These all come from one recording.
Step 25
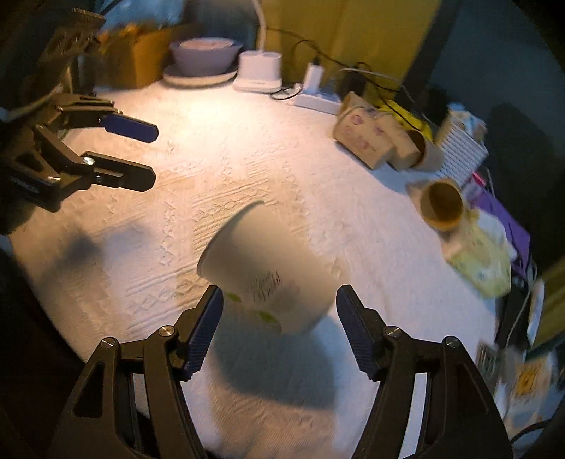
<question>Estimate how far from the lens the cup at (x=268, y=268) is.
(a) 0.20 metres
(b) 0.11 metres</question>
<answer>b</answer>
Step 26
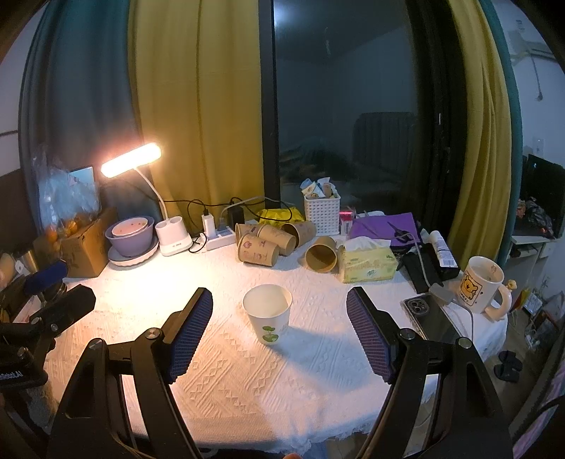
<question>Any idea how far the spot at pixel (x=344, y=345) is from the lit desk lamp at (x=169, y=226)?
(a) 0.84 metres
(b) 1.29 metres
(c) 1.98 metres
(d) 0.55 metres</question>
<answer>d</answer>
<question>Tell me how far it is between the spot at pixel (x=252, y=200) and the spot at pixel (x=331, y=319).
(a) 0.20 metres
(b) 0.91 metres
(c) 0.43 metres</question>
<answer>c</answer>
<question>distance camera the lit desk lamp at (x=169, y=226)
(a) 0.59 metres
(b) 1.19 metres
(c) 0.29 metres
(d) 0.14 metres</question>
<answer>a</answer>
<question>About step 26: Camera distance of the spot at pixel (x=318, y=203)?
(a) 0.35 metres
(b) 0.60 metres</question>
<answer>b</answer>
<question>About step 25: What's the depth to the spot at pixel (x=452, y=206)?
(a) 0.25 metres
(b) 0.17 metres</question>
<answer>a</answer>
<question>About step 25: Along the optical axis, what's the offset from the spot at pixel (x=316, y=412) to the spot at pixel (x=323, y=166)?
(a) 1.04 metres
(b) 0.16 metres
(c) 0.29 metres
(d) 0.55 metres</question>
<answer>b</answer>
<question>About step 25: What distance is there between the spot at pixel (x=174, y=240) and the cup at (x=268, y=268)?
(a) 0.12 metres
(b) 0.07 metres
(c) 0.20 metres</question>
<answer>a</answer>
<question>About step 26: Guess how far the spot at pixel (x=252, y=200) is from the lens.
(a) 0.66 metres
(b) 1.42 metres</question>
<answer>a</answer>
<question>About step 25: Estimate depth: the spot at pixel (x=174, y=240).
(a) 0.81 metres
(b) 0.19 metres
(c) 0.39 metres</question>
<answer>b</answer>
